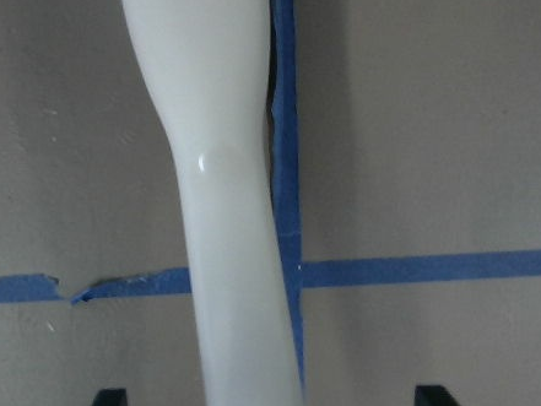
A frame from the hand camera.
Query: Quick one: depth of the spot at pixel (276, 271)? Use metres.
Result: That's 0.15 m.
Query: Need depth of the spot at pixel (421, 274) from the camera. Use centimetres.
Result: Estimated at 22 cm.
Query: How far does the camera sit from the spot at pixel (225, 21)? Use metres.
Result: Approximately 0.14 m.
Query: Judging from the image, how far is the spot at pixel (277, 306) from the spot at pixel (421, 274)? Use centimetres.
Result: approx 9 cm
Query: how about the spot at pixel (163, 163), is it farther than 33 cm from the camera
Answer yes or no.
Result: No
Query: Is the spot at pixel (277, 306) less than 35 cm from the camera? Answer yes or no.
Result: Yes
